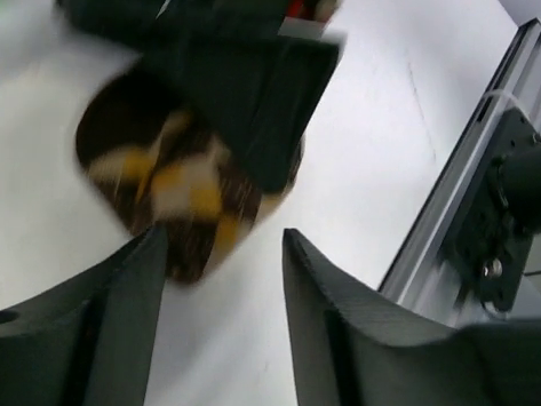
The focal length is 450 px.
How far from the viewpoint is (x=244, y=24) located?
0.155 meters

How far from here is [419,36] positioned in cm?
39.5

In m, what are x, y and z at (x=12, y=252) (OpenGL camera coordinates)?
(-0.105, -0.020, -0.176)

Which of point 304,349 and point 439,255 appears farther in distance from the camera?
point 439,255

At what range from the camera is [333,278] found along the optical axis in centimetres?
10.1

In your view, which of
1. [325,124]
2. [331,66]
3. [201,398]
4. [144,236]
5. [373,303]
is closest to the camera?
[373,303]

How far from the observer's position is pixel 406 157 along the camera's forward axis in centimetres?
33.5

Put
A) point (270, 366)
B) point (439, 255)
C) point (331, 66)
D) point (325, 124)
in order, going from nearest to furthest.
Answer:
point (331, 66) < point (270, 366) < point (325, 124) < point (439, 255)

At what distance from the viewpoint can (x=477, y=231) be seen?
332 mm

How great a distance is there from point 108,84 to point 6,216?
78mm

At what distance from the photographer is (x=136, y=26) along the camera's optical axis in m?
0.137

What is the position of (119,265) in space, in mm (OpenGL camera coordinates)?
(-35, -15, -103)

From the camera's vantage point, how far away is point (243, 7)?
15.4cm

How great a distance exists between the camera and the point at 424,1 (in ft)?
1.372

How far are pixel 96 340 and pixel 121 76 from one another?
6.30 inches

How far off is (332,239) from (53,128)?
16.5 centimetres

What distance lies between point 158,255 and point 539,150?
1.060 ft

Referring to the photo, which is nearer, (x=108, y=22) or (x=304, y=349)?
(x=304, y=349)

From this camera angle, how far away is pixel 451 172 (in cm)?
35.9

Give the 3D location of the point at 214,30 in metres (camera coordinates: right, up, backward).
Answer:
(-0.020, 0.060, -0.152)

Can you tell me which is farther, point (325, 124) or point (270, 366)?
point (325, 124)

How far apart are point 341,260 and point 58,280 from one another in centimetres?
15.8

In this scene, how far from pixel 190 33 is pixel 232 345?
0.474ft
